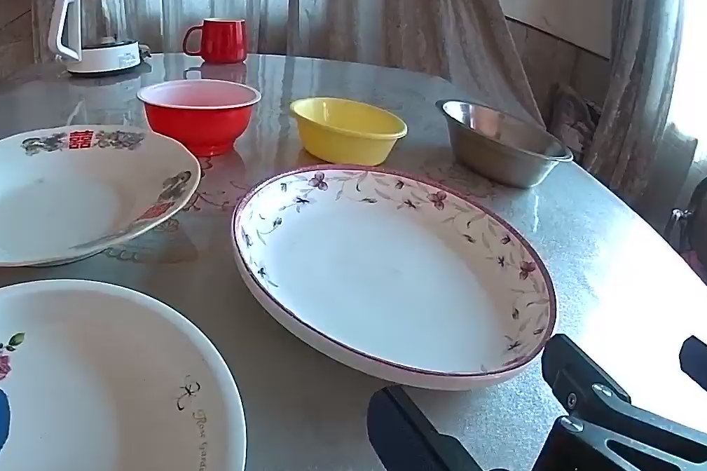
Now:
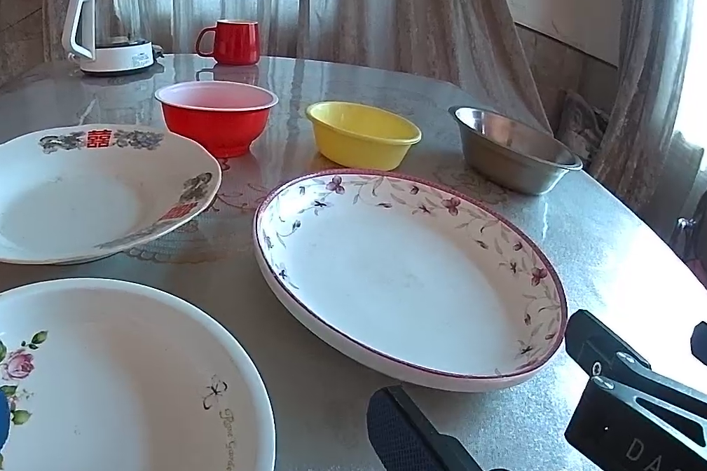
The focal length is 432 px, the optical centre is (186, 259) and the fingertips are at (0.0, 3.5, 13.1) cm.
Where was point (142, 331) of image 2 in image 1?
[116, 332]
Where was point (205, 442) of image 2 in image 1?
[178, 444]
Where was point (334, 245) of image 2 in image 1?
[316, 242]
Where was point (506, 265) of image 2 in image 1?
[494, 260]
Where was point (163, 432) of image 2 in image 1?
[136, 434]
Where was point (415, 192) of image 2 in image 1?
[400, 187]
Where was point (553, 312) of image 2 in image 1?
[541, 306]
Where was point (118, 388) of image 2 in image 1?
[93, 390]
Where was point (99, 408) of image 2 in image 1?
[74, 410]
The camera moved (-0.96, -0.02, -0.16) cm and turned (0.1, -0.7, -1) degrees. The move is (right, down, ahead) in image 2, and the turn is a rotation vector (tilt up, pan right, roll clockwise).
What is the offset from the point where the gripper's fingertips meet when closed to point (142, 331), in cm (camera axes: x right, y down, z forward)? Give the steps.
In image 1: (116, 332)
Lens distortion: small
Corrected for the turn = (116, 332) rotated by (-0.1, 0.7, 1) degrees = (120, 331)
Parallax in x = 120 − 142 = -22 px
Pixels from centre = 120 − 186 = -66 px
Depth = (focal length × move right − pixels from centre × move ahead) / parallax = (432 × (-0.96) − (-66) × (-0.16)) / (-22) = (-414.72 − 10.56) / (-22) = -425.28 / (-22) = 19.3 cm
Right of the camera = (x − centre x) × depth / focal length = (142 − 186) × 19.3 / 432 = -2.0 cm
Down from the camera = (y − centre y) × depth / focal length = (331 − 259) × 19.3 / 432 = 3.2 cm
Offset = (right, down, depth) − fingertips = (-2.0, 3.2, 19.3) − (0.0, 3.5, 13.1) = (-2.0, -0.3, 6.2) cm
Between the fingers? no
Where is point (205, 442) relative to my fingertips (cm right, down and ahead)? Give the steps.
In image 1: (178, 444)
Lens distortion: too large to triangulate
Depth by eye ≈ 15.2 cm
Right of the camera ≈ 0.7 cm
Down from the camera ≈ 6.9 cm
Offset = (right, down, depth) − fingertips = (0.7, 6.9, 15.2) − (0.0, 3.5, 13.1) = (0.7, 3.4, 2.1) cm
Between the fingers? no
